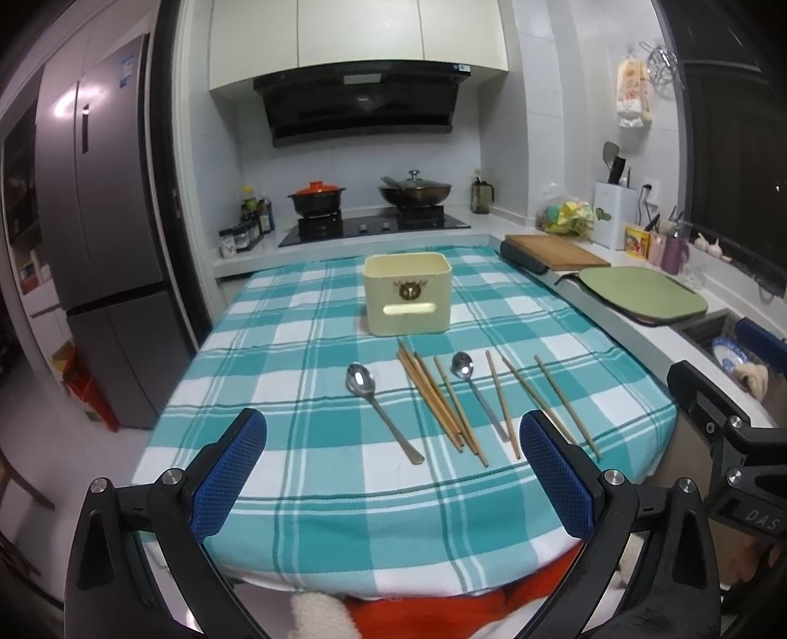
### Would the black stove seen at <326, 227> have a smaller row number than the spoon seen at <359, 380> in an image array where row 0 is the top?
yes

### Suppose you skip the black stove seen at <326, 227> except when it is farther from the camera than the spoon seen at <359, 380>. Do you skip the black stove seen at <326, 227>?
no

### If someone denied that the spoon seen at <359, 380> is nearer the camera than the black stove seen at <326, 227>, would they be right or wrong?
wrong

